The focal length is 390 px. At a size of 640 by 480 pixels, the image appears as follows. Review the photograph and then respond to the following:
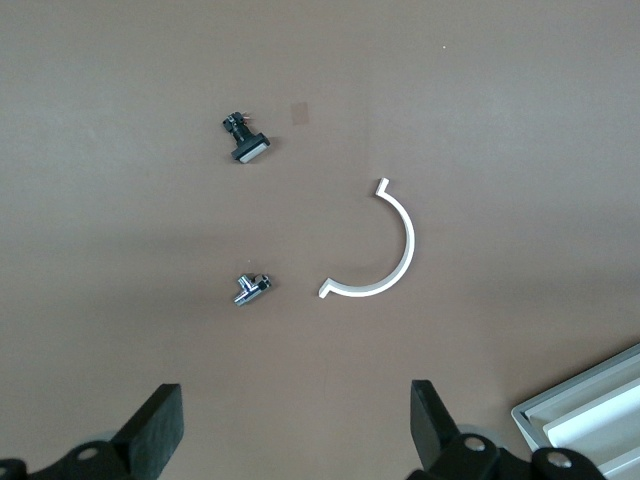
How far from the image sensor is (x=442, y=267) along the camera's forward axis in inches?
22.80

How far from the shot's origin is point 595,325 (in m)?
0.59

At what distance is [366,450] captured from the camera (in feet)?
2.09

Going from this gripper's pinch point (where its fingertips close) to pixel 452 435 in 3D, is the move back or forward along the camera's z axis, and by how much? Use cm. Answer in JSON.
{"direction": "back", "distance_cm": 5.0}

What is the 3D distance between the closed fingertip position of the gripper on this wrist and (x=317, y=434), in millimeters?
531

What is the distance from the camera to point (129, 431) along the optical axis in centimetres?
11.5

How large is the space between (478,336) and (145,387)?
1.755 ft

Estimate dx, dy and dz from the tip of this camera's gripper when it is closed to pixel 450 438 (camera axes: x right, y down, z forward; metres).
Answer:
(0.048, -0.005, -0.051)

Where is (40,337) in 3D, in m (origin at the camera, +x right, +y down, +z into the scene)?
(-0.446, 0.147, 0.605)

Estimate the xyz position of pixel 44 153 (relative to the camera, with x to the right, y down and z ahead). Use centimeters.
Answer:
(-40.2, -13.1, 55.4)

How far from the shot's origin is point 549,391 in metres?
0.61

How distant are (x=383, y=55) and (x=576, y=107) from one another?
0.28 m

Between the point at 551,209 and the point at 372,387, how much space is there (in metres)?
0.38

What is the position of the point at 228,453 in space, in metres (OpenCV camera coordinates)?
(-0.158, 0.348, 0.641)

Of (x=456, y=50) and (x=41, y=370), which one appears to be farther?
(x=41, y=370)

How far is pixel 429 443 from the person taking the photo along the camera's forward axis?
0.12m

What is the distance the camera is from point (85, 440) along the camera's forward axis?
637 millimetres

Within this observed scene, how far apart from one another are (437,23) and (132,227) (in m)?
0.52

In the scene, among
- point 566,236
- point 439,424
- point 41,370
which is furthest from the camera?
point 41,370

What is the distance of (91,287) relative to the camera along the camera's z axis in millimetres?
590

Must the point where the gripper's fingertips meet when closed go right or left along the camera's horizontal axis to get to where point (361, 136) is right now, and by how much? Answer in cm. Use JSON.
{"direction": "right", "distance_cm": 6.4}

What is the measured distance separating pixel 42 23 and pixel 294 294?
50.9cm

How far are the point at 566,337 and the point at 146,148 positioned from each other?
69.2cm

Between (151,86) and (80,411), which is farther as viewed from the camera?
(80,411)

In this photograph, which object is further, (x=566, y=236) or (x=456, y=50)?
(x=566, y=236)

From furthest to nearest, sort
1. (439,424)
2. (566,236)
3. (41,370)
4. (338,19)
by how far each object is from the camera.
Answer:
(41,370), (566,236), (338,19), (439,424)

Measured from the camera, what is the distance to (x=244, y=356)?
60.9 cm
